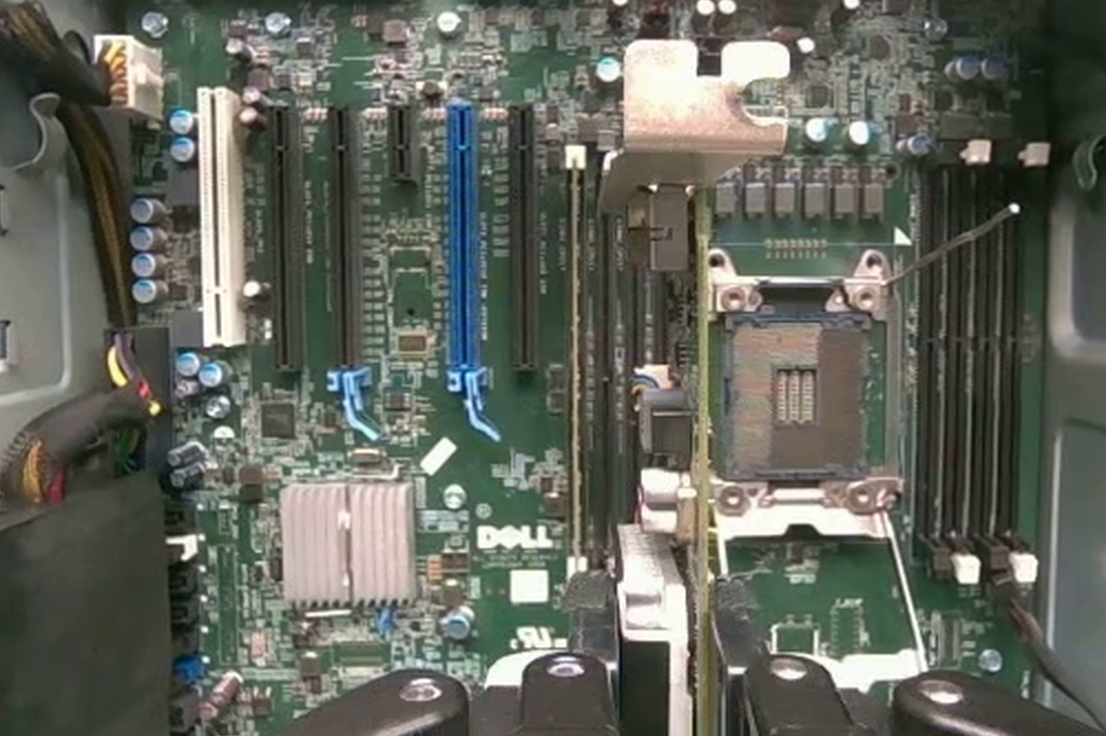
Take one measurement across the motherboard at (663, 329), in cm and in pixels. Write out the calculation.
Real span ≈ 30.6 cm
Edges: (175, 370), (1041, 298)
Span in the image = sqrt((1041 - 175)^2 + (370 - 298)^2) = 869 px
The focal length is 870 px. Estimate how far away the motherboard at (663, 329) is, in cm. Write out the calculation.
Distance from the camera = focal length * real span / span in the image = 870 * 30.6 / 869 = 30.6 cm
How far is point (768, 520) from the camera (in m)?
0.302
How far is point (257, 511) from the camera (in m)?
0.306
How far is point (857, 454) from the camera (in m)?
0.310
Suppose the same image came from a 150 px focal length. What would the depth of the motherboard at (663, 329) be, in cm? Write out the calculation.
Distance from the camera = focal length * real span / span in the image = 150 * 30.6 / 869 = 5.3 cm
